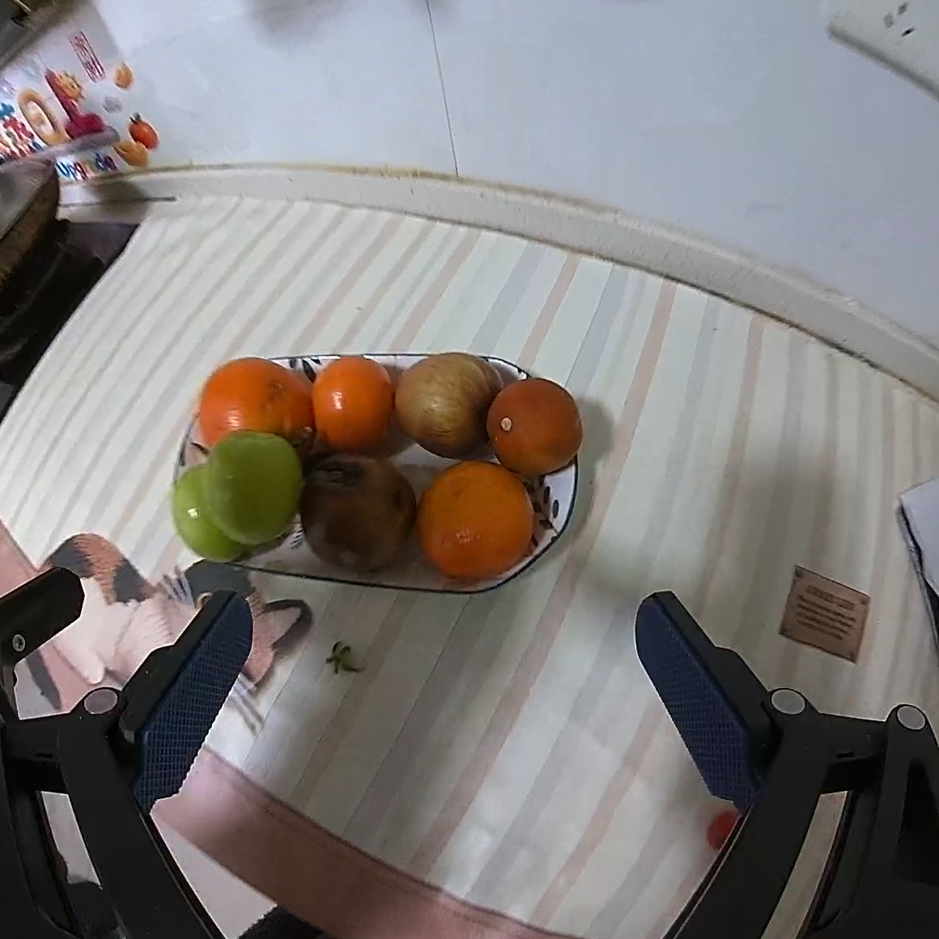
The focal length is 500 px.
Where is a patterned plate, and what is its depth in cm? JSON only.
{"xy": [561, 508], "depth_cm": 28.3}
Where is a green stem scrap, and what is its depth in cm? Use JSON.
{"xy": [344, 657], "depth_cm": 28.7}
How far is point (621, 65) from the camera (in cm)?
24.0
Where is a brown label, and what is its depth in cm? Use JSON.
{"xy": [824, 613], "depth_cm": 24.8}
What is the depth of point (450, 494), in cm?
26.1
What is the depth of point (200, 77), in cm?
36.4
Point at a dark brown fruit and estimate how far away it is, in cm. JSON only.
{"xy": [357, 511], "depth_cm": 25.4}
